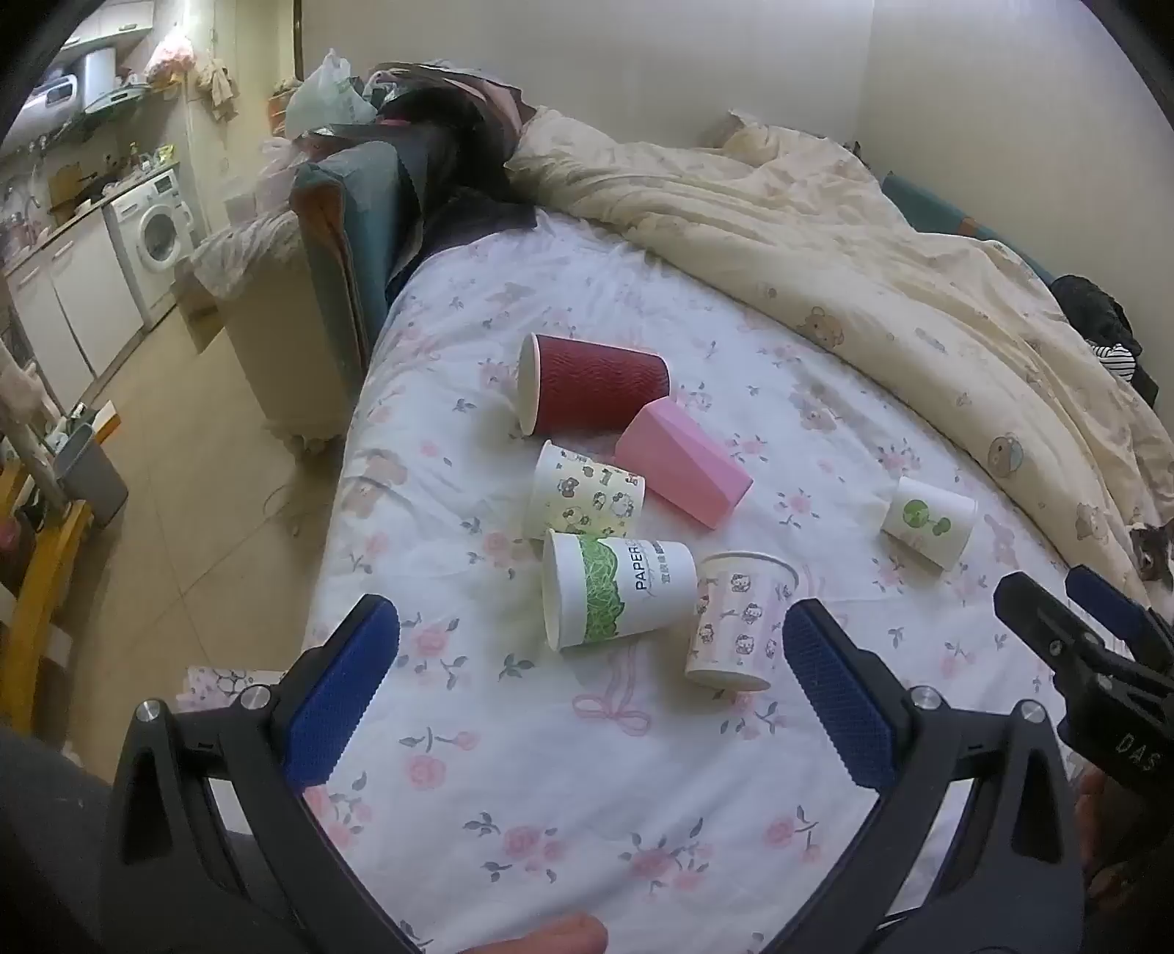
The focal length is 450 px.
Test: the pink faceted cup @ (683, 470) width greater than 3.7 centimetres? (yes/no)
Yes
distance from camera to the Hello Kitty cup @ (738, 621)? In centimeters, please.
22.8
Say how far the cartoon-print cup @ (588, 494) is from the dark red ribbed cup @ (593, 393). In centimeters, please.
10.0
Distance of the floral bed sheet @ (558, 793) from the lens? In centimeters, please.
19.6
